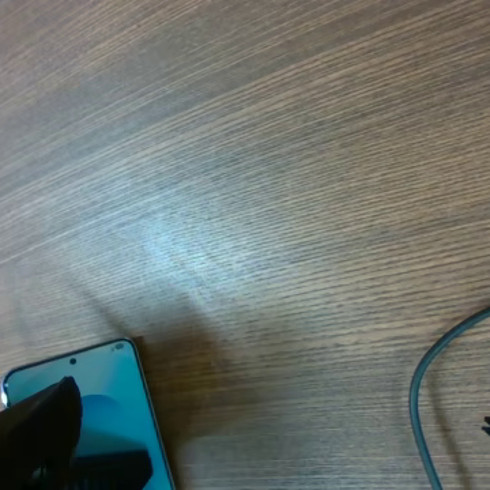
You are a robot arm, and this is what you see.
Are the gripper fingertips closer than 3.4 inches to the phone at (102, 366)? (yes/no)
no
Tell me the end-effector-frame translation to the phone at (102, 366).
4.2 inches left, 3.7 inches down, 4.8 inches forward
